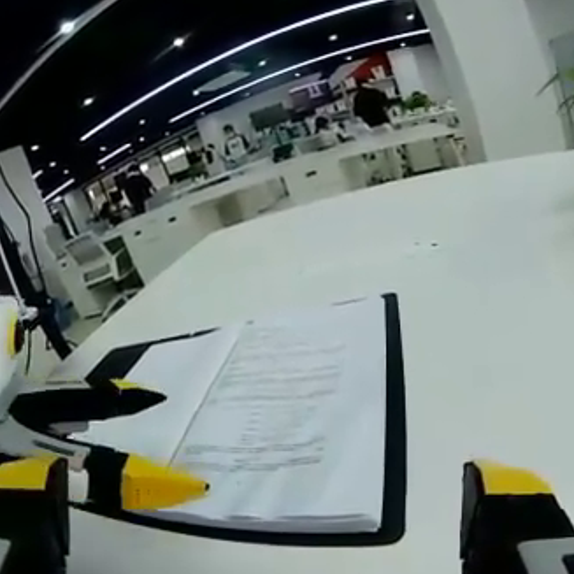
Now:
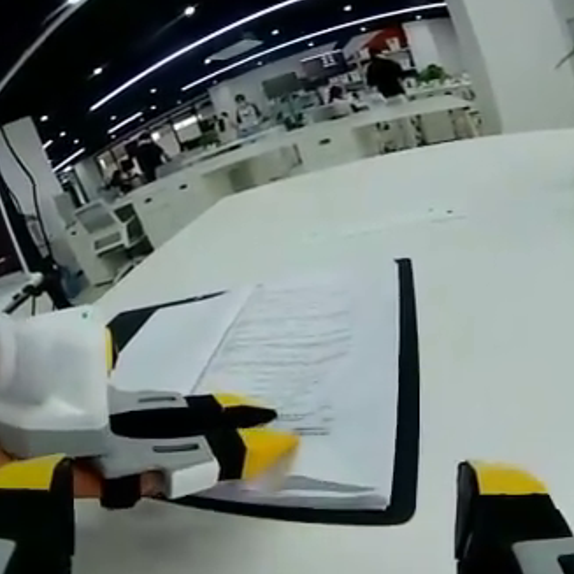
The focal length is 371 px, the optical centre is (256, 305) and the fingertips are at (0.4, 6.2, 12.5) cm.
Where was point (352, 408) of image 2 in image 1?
[343, 438]
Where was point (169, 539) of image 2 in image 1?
[169, 566]
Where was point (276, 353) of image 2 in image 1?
[268, 388]
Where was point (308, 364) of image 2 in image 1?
[299, 397]
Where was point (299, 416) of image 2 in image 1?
[292, 447]
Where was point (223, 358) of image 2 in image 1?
[218, 394]
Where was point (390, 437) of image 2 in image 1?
[379, 464]
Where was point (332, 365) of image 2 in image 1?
[323, 399]
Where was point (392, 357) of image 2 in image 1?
[379, 387]
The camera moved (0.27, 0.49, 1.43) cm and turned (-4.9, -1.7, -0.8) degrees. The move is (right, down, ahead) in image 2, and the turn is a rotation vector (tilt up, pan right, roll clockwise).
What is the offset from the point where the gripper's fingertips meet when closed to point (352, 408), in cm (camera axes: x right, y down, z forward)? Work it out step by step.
In image 1: (343, 438)
Lens distortion: small
Corrected for the turn = (343, 438) rotated by (4.9, 1.7, 0.8) degrees = (351, 405)
Shift in y = 405 - 408 = -3 px, too small to triangulate
Depth ≈ 24.7 cm
Right of the camera ≈ 6.7 cm
Down from the camera ≈ 7.2 cm
From the fingertips = (right, down, depth) - fingertips = (6.7, 7.2, 24.7) - (0.4, 6.2, 12.5) = (6.3, 1.0, 12.2) cm
Would the fingertips close on that exact spot? no
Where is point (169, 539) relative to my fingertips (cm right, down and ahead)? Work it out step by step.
In image 1: (169, 566)
Lens distortion: too large to triangulate
Depth ≈ 21.2 cm
Right of the camera ≈ -6.0 cm
Down from the camera ≈ 16.0 cm
From the fingertips = (right, down, depth) - fingertips = (-6.0, 16.0, 21.2) - (0.4, 6.2, 12.5) = (-6.4, 9.8, 8.7) cm
Would the fingertips close on that exact spot? no
